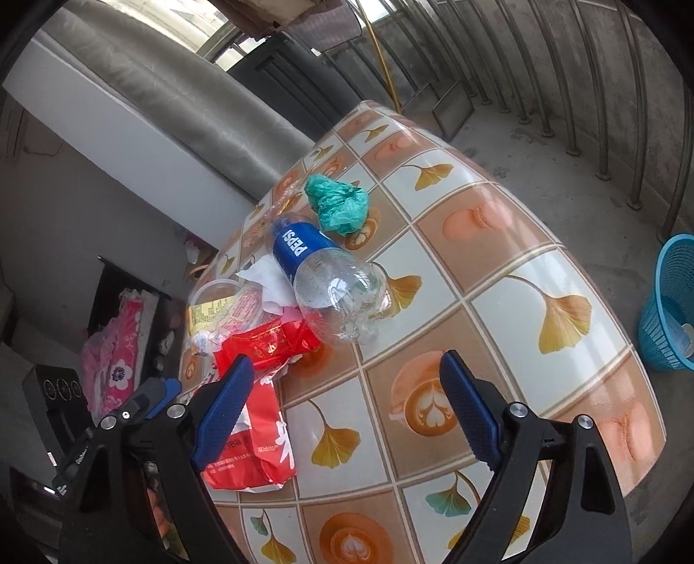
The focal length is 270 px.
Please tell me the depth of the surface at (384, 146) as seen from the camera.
About 0.355 meters
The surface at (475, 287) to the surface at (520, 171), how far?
About 0.839 meters
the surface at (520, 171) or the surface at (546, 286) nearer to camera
The surface at (546, 286)
